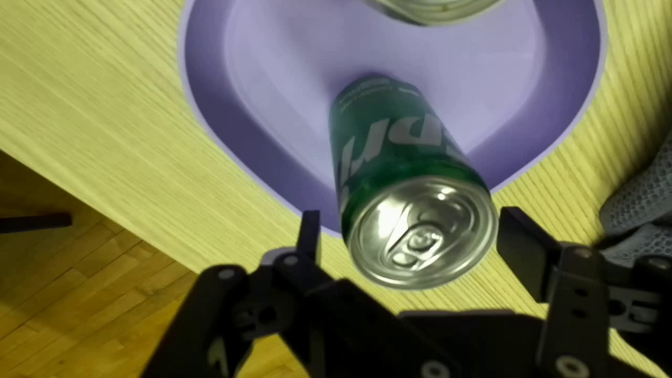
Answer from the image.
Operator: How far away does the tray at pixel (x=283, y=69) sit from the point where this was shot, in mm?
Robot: 212mm.
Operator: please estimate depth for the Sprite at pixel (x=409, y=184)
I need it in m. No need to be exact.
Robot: 0.13m.
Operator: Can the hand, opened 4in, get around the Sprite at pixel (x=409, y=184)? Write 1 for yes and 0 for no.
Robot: 1
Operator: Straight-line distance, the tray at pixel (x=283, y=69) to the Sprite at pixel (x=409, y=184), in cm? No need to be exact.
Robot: 12cm.
